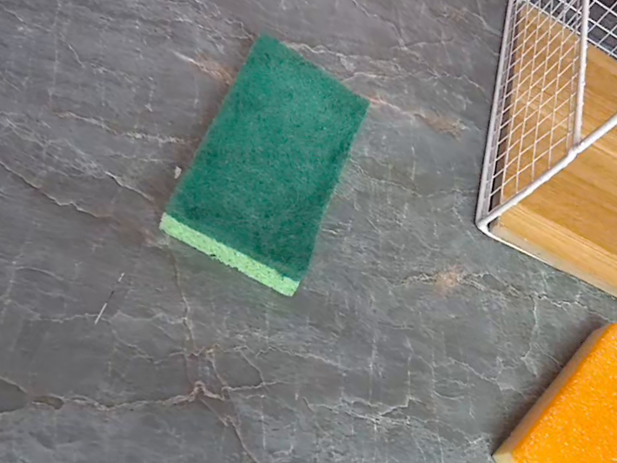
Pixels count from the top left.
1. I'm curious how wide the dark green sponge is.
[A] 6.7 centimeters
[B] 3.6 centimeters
[A]
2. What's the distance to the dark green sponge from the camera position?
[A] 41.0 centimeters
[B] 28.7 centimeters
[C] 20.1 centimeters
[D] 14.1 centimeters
[B]
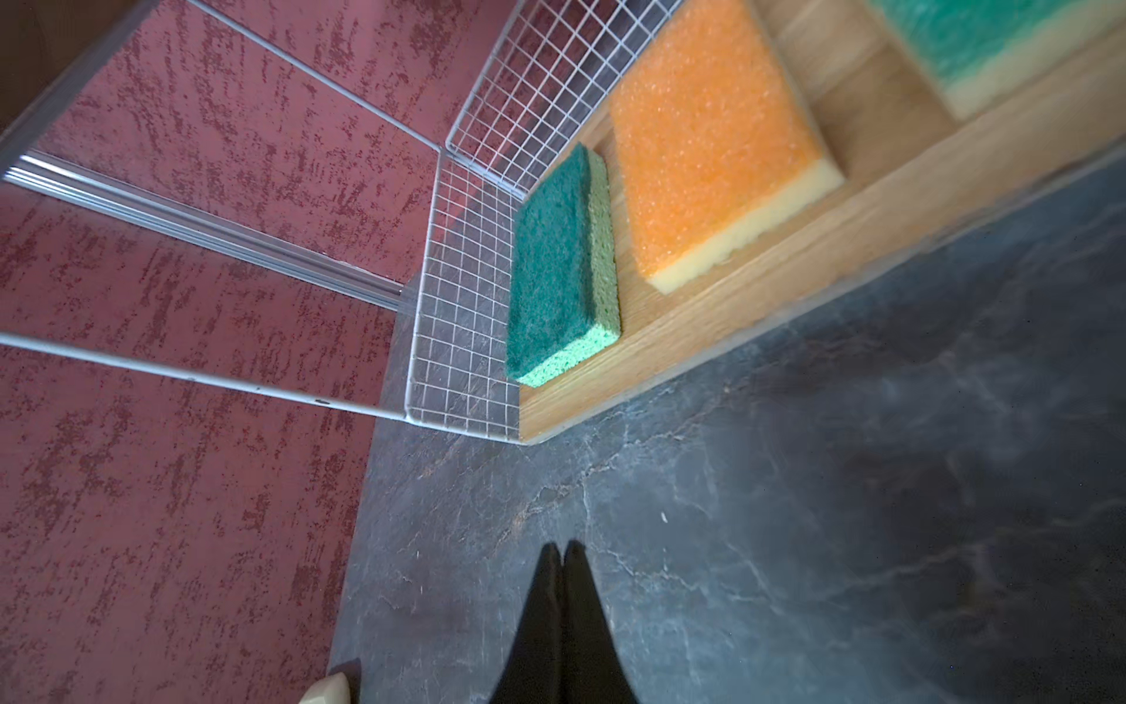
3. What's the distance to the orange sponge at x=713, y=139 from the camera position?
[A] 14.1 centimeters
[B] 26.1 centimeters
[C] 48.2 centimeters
[A]
